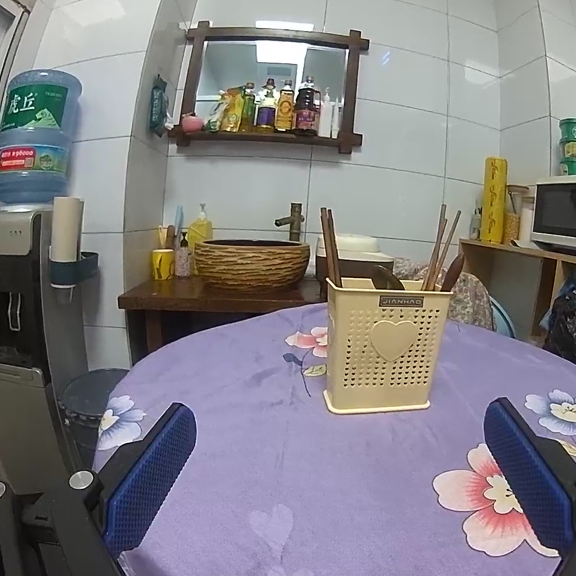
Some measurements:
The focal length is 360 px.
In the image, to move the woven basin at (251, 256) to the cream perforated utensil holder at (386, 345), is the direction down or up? down
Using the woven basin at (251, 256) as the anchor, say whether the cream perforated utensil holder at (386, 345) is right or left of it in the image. right
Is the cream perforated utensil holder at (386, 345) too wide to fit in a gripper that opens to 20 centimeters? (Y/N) N
